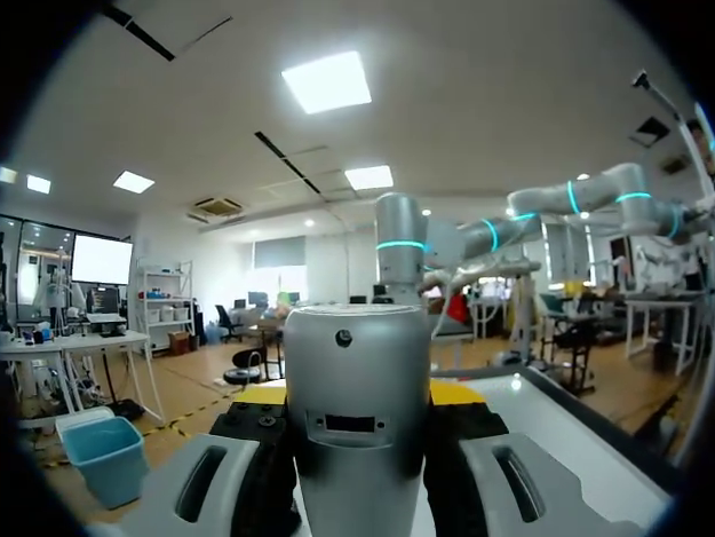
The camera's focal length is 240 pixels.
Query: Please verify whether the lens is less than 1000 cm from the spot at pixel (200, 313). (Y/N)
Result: Y
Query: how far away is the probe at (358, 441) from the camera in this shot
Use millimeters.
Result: 62 mm
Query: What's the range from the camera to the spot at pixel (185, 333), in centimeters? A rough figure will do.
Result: 341 cm
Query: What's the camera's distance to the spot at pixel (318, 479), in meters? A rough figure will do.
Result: 0.06 m
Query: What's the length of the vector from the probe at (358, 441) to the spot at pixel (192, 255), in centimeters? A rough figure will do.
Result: 546 cm
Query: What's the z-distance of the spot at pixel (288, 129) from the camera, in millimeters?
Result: 2087 mm
